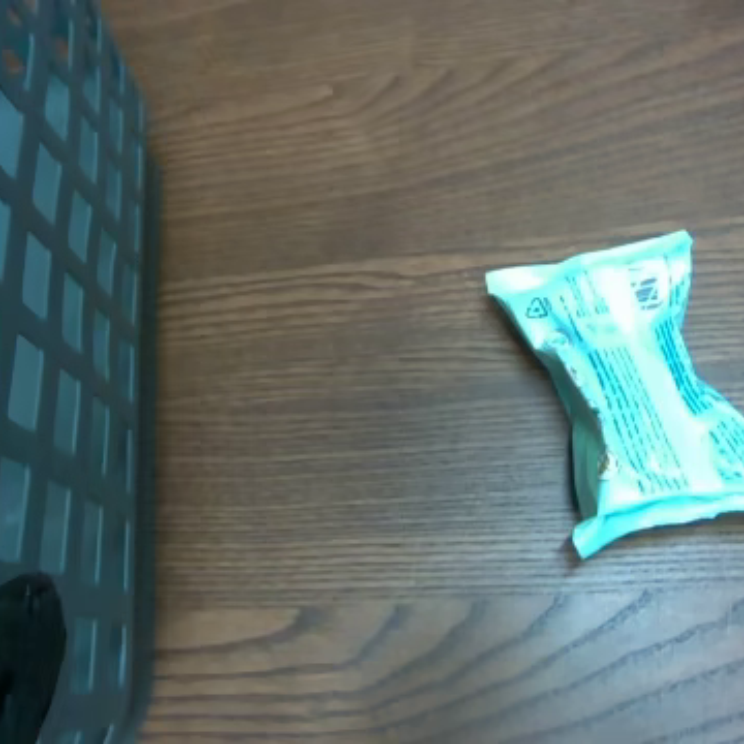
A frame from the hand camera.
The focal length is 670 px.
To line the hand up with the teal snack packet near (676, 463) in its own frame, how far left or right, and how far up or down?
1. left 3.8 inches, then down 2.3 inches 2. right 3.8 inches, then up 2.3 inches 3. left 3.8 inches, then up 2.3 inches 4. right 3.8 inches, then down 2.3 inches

4

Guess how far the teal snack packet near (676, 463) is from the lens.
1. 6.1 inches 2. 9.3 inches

2

